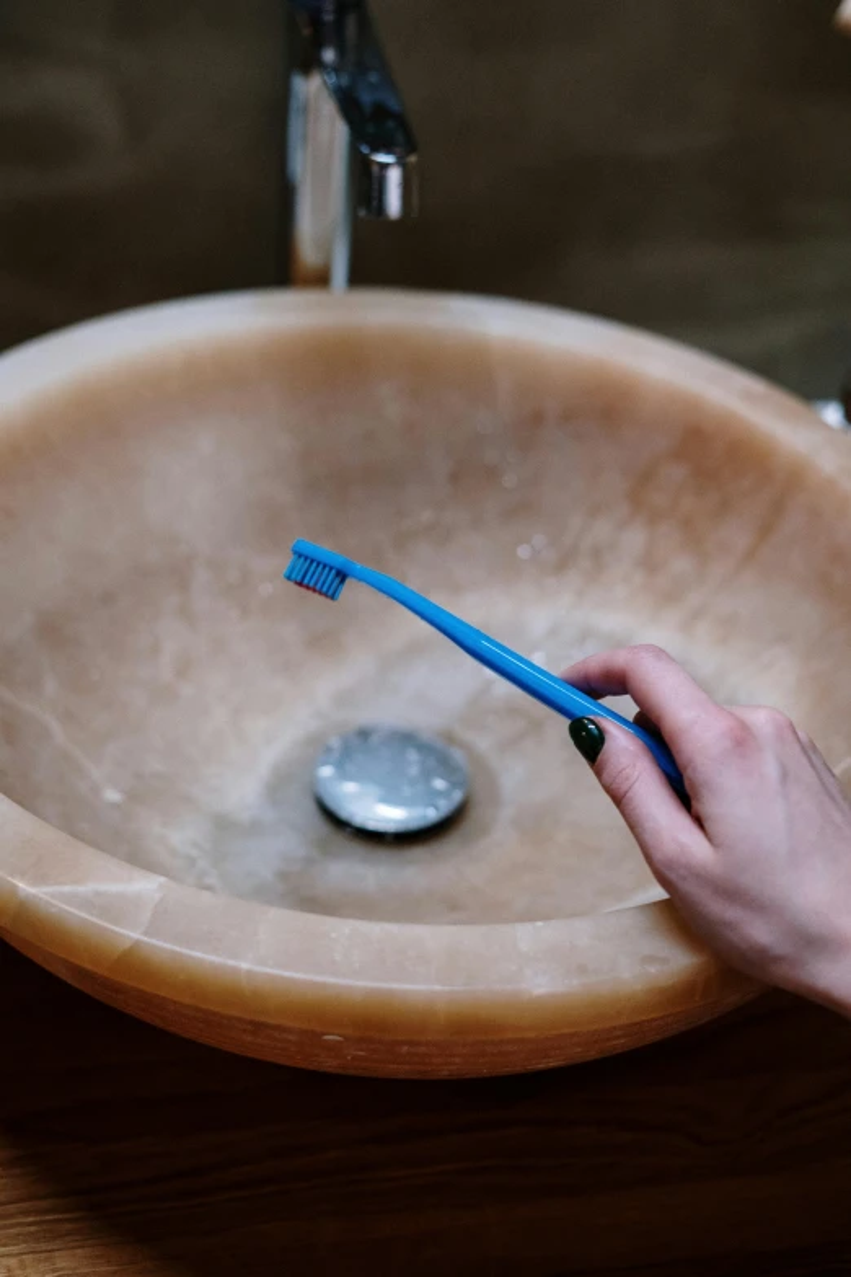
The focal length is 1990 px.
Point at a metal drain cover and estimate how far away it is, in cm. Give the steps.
Pixel: (390, 780)
Edge pixels: (315, 775), (468, 785)
Size in pixels = √((468 − 315)² + (785 − 775)²) = 153 px
Actual size ≈ 6.4 cm
Depth = focal length × actual size / size in pixels = 1990 × 6.4 / 153 = 83.2 cm
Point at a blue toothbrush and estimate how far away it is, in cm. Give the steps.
Pixel: (473, 643)
Edge pixels: (294, 545), (682, 777)
Size in pixels = √((682 − 294)² + (777 − 545)²) = 452 px
Actual size ≈ 15.8 cm
Depth = focal length × actual size / size in pixels = 1990 × 15.8 / 452 = 69.6 cm
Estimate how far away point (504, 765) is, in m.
0.851
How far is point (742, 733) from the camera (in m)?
0.622
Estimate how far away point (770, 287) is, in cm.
107.7
